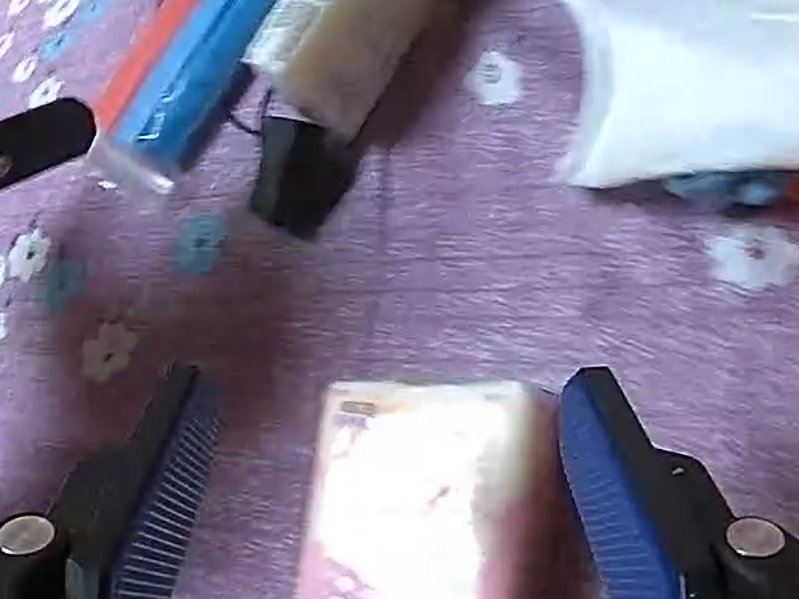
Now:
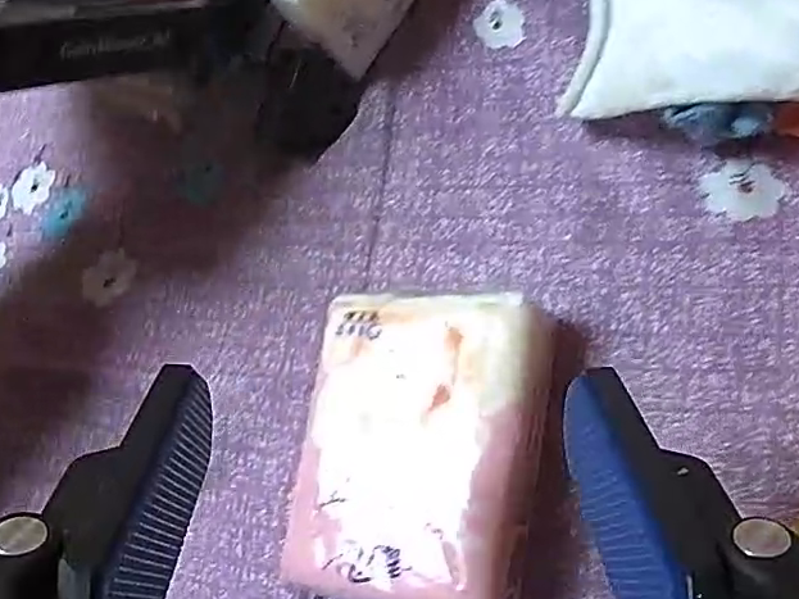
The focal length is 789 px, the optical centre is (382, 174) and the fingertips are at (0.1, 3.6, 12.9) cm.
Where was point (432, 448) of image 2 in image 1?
[437, 540]
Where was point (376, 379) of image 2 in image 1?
[377, 471]
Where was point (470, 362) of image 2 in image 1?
[472, 456]
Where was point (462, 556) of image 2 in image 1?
out of view
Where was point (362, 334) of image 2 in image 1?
[361, 425]
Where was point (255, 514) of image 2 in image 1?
[263, 597]
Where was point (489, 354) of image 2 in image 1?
[492, 447]
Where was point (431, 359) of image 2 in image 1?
[433, 453]
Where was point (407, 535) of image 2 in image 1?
out of view
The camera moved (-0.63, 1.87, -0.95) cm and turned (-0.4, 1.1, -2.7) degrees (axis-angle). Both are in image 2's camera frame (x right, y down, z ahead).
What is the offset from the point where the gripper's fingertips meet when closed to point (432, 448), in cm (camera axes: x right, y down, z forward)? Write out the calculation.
In image 1: (437, 540)
Lens distortion: too large to triangulate
Depth by eye ≈ 16.5 cm
Right of the camera ≈ 1.1 cm
Down from the camera ≈ 6.0 cm
From the fingertips = (right, down, depth) - fingertips = (1.1, 6.0, 16.5) - (0.1, 3.6, 12.9) = (1.0, 2.4, 3.6) cm
Between the fingers? no
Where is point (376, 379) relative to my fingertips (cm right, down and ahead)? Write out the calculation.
In image 1: (377, 471)
Lens distortion: too large to triangulate
Depth by eye ≈ 17.9 cm
Right of the camera = (x - centre x) × depth / focal length = (376 - 382) × 17.9 / 789 = -0.1 cm
Down from the camera = (y - centre y) × depth / focal length = (379 - 174) × 17.9 / 789 = 4.7 cm
From the fingertips = (right, down, depth) - fingertips = (-0.1, 4.7, 17.9) - (0.1, 3.6, 12.9) = (-0.2, 1.1, 5.0) cm
Between the fingers? no
